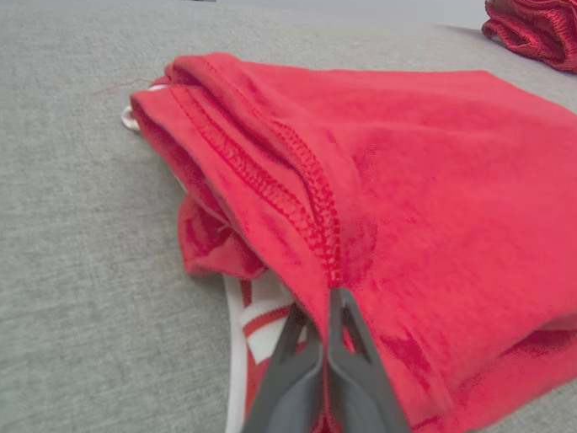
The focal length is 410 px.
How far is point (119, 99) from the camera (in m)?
0.18
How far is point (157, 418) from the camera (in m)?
0.10
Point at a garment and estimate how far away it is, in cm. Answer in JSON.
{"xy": [471, 175], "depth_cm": 14.3}
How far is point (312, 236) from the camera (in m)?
0.10
